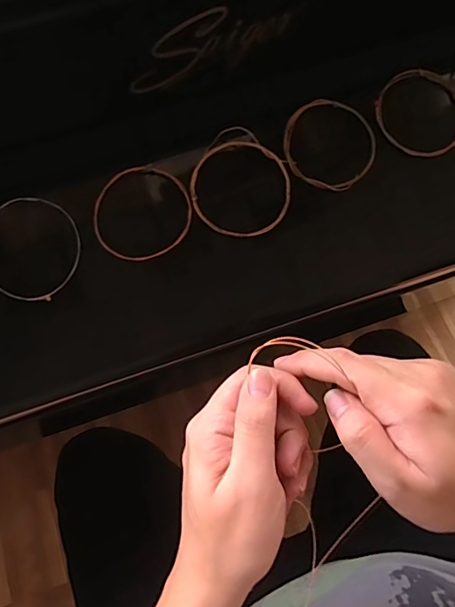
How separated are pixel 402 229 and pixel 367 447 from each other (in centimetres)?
37.9

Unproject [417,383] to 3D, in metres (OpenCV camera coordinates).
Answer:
(0.093, 0.039, 0.232)

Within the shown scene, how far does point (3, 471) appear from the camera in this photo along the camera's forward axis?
1039 millimetres

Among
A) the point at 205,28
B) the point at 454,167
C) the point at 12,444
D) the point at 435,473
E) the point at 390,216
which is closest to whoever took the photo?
the point at 435,473

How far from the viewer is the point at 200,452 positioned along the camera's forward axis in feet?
0.773

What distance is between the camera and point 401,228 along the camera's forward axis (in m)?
0.545

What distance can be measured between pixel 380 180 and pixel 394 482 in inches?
15.40

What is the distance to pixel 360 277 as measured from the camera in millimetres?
605

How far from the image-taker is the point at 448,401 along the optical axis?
23.4 centimetres

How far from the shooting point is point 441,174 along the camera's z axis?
1.596ft

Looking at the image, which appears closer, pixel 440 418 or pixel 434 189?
pixel 440 418

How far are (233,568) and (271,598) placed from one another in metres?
0.211

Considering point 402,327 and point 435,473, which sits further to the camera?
point 402,327

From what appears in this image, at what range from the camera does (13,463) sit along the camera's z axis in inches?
41.21

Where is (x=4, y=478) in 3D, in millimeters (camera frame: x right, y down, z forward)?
(-489, 384, 1038)

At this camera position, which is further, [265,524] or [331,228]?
[331,228]

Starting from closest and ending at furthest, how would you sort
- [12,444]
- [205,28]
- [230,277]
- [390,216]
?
[205,28], [390,216], [230,277], [12,444]

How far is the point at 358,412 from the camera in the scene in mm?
238

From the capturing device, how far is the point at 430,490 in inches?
8.76

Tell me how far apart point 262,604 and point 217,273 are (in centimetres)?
38.8

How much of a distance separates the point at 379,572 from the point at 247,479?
0.745 ft

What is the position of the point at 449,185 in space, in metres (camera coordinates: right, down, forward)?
(0.228, -0.121, 0.486)

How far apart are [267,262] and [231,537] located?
44.2 cm
